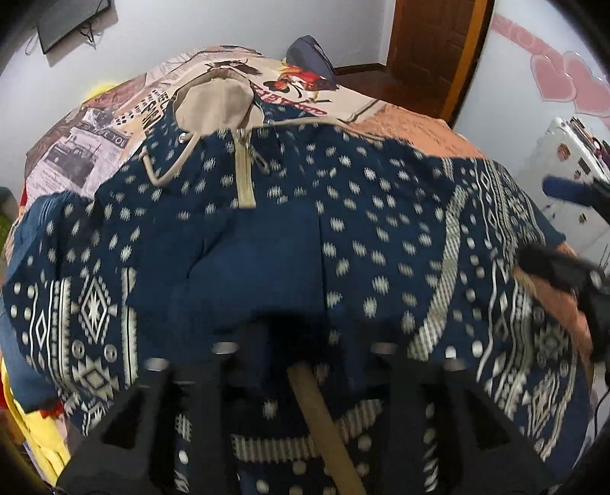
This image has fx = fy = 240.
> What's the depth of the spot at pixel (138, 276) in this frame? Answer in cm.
Roughly 14.6 centimeters from the viewpoint.
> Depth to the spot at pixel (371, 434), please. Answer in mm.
Around 99 millimeters.
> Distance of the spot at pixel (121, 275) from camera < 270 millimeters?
yes
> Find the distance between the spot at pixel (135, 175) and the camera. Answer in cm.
I'd say 18.1 centimeters.
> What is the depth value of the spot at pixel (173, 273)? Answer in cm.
15.5 centimeters.
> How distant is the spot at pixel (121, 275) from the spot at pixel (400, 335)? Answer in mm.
approx 207 millimeters
